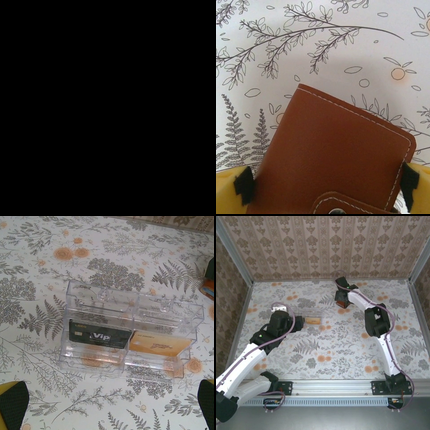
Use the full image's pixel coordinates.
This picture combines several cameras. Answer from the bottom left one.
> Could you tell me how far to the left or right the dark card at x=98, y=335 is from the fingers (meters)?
Approximately 0.018 m to the left.
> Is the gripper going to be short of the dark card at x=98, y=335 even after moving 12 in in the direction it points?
No
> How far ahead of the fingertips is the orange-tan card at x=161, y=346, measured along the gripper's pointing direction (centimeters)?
16.1 cm forward.
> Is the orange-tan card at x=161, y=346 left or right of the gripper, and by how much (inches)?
3.1 in to the right to line up with the orange-tan card at x=161, y=346.
